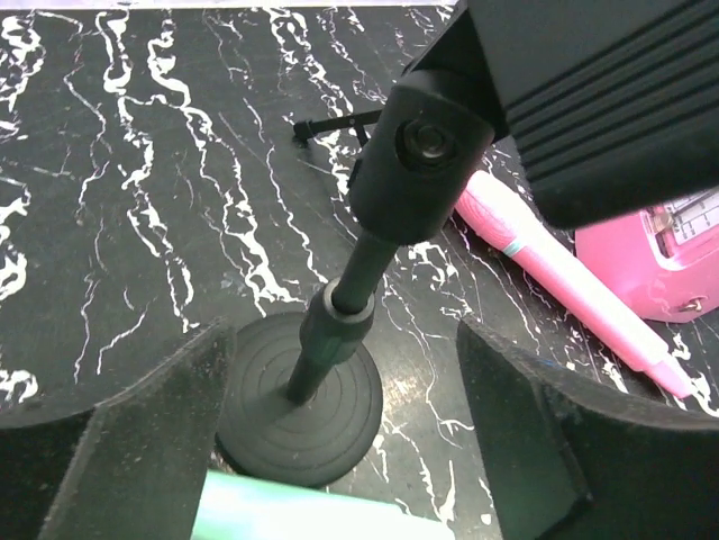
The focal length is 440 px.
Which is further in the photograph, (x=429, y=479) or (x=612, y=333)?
(x=612, y=333)

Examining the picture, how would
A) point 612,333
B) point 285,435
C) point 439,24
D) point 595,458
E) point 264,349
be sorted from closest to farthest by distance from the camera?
point 595,458 → point 285,435 → point 264,349 → point 612,333 → point 439,24

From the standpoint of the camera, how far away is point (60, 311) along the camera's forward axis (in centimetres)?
26.9

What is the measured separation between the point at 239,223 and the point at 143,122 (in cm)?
12.2

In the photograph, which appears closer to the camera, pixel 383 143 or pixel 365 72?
pixel 383 143

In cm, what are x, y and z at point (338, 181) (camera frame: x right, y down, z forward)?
(-1.1, -7.7, 37.1)

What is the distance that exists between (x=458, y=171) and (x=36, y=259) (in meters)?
0.295

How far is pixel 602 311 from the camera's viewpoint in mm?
335

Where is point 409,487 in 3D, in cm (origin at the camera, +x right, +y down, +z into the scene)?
(3.6, 13.2, 27.0)

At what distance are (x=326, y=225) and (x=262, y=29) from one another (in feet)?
0.787

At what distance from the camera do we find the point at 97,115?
345 mm

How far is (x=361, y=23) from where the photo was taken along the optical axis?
48.8 cm

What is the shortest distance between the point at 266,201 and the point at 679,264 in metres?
0.312

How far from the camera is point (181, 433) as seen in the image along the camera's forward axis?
9.9 centimetres

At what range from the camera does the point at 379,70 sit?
0.456 m

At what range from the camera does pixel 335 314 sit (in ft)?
0.492

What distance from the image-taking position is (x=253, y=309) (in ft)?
0.984
